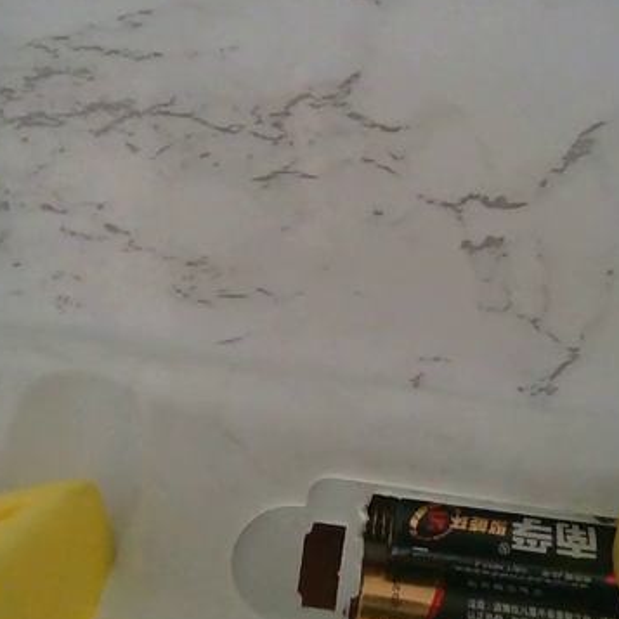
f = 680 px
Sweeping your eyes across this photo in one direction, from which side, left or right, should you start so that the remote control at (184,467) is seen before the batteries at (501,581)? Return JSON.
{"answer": "left"}

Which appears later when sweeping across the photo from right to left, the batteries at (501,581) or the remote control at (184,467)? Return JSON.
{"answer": "the remote control"}

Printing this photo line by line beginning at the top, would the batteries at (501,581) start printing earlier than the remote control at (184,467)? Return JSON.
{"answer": "no"}

